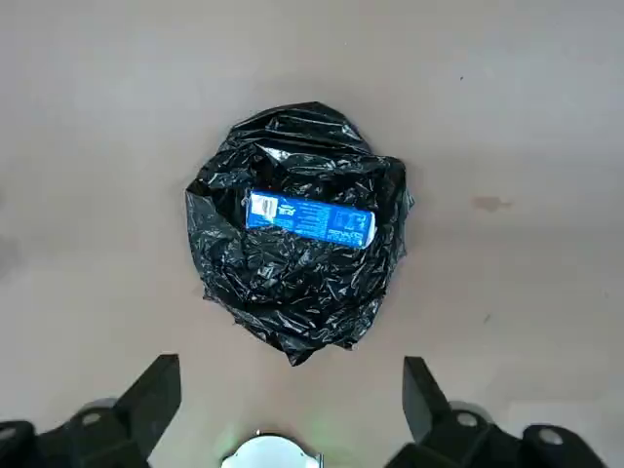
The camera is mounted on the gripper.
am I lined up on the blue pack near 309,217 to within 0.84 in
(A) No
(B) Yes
(A) No
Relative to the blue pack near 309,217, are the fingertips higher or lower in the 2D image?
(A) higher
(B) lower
(B) lower
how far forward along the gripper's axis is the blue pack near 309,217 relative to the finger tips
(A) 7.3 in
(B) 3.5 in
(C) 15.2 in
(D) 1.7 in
(C) 15.2 in
